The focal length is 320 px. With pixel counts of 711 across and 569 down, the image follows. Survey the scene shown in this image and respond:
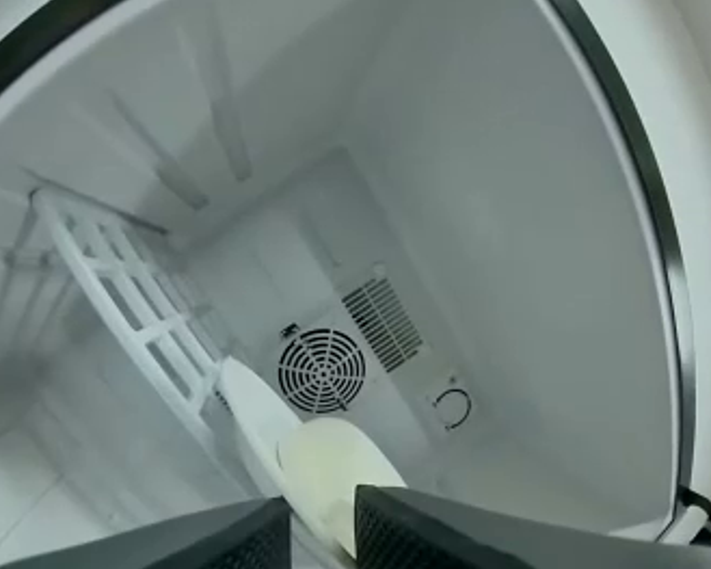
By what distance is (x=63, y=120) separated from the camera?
0.08 meters

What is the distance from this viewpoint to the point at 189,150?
15.1 cm

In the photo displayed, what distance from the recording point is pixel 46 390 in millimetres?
218

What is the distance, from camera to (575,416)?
197 mm

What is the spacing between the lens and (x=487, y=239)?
197 mm

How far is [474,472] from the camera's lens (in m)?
0.28

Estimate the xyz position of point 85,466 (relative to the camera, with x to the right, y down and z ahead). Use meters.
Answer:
(-0.259, 0.168, 0.224)

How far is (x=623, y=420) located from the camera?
0.516 ft

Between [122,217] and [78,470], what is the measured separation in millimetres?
255

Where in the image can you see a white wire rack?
(128, 306)

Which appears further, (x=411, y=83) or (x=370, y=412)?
(x=370, y=412)

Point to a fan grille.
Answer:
(318, 364)

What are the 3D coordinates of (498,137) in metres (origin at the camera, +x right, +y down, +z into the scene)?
(0.067, -0.070, 0.145)

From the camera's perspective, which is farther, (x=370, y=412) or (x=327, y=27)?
(x=370, y=412)

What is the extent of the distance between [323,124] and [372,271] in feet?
0.42

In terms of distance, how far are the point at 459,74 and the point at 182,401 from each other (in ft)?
0.60

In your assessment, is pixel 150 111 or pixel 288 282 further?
pixel 288 282

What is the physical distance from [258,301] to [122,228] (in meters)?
0.13

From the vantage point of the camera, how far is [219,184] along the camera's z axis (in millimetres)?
219
